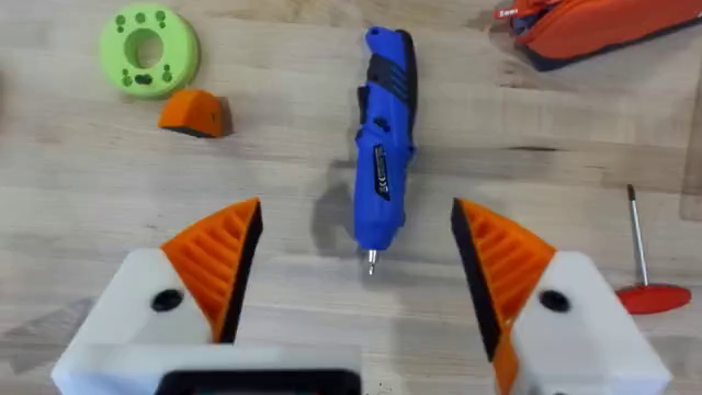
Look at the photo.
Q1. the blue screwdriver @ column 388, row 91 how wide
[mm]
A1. 54 millimetres

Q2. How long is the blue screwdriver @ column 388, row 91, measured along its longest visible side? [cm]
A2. 19.9 centimetres

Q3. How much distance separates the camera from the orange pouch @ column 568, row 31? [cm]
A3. 32.5 centimetres

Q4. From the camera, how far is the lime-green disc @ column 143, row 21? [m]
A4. 0.383 metres

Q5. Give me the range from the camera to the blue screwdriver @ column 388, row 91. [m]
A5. 0.357 metres

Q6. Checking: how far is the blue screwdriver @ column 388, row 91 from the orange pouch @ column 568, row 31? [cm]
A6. 15.3 centimetres

